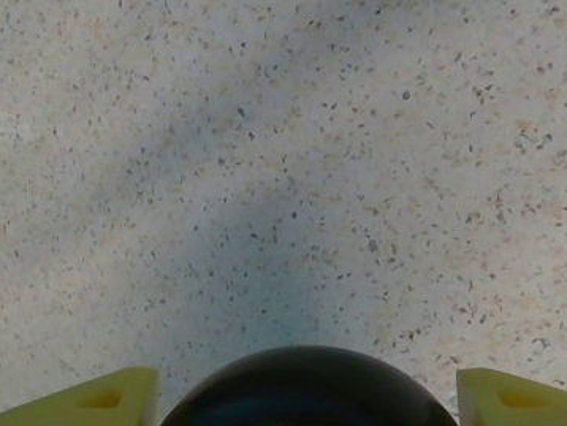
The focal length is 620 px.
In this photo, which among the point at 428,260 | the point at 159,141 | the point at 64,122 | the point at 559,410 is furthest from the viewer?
the point at 64,122

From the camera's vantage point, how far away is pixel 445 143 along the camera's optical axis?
0.747 feet

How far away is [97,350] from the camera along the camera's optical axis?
37.8 cm

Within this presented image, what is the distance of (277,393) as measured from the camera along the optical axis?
3.21 inches

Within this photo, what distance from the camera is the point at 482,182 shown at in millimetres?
223

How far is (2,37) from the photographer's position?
0.369 metres

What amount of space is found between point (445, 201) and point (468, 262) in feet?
0.079

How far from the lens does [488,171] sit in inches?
8.70

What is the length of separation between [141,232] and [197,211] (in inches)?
1.71

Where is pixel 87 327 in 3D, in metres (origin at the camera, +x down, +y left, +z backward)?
(0.068, 0.116, -0.378)

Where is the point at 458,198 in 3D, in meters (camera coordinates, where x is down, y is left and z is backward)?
(-0.005, -0.065, -0.230)

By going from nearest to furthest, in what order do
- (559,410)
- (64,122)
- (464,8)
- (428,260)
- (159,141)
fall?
(559,410), (464,8), (428,260), (159,141), (64,122)

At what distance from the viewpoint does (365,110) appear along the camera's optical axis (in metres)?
0.244

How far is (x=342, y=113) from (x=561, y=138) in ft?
0.277

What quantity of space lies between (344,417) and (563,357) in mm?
170

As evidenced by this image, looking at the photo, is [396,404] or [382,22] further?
[382,22]

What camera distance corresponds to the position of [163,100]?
0.304m

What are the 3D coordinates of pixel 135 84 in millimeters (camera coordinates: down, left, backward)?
(-65, 75, -313)

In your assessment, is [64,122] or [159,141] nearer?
[159,141]

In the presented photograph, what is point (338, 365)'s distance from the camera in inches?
3.33

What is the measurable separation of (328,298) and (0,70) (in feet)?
0.823

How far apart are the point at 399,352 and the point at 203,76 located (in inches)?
5.93

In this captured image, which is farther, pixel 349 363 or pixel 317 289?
pixel 317 289
